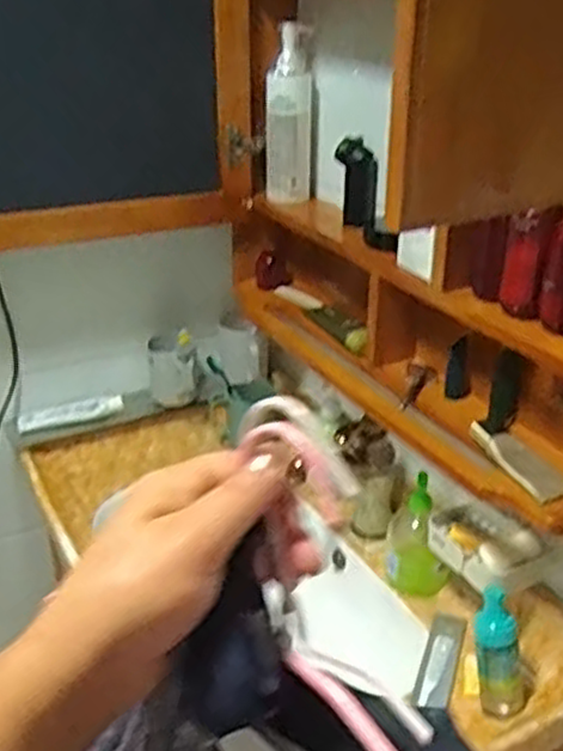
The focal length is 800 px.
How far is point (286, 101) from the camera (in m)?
1.193
